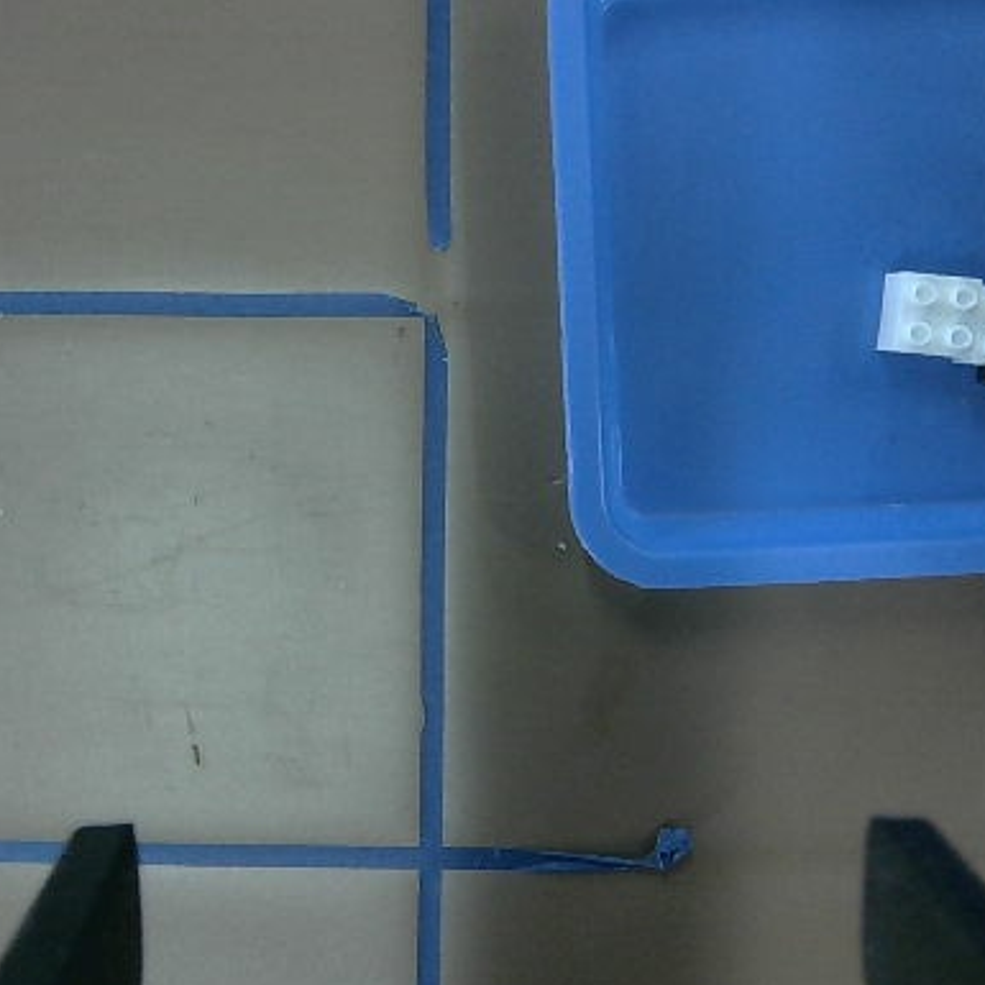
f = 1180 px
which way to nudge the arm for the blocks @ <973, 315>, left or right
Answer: right
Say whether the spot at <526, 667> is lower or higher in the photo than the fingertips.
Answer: higher
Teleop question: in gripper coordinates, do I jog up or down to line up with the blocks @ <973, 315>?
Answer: up
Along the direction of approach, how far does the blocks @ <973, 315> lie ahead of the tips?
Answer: 32.1 centimetres
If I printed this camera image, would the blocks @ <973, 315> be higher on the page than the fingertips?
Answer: yes
